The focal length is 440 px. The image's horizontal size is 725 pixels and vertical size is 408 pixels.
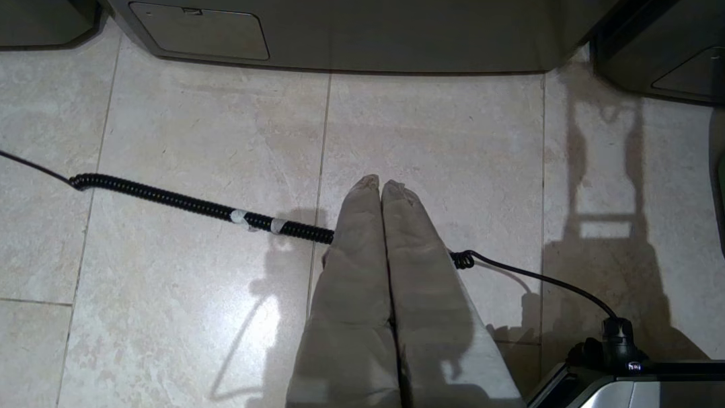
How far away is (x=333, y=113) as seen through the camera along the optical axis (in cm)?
68.7

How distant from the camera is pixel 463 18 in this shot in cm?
55.1

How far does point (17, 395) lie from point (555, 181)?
2.770 ft

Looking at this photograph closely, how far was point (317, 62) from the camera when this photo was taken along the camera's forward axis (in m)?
0.655

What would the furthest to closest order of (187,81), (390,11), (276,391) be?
(187,81)
(276,391)
(390,11)

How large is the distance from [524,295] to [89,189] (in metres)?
0.659

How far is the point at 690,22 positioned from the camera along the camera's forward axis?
552 millimetres

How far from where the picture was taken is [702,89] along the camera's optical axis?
0.667m

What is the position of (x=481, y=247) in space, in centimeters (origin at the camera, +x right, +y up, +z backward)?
(17.3, -6.3, -65.9)

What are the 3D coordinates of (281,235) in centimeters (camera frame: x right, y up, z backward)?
(-11.9, -4.6, -64.3)

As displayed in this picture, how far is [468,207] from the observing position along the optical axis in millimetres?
669

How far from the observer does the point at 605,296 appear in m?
0.655

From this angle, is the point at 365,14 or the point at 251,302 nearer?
the point at 365,14

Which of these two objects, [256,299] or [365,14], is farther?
[256,299]

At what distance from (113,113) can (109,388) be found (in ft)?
1.336

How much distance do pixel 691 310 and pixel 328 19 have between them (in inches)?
25.66

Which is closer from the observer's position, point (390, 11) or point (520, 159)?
point (390, 11)

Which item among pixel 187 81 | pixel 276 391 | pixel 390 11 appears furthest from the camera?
pixel 187 81

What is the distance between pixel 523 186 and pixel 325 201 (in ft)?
0.975

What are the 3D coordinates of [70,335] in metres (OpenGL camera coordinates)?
(-0.420, -0.190, -0.609)

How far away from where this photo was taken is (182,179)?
0.652 meters

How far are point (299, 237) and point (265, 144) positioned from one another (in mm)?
157

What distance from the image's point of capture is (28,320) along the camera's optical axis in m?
0.610
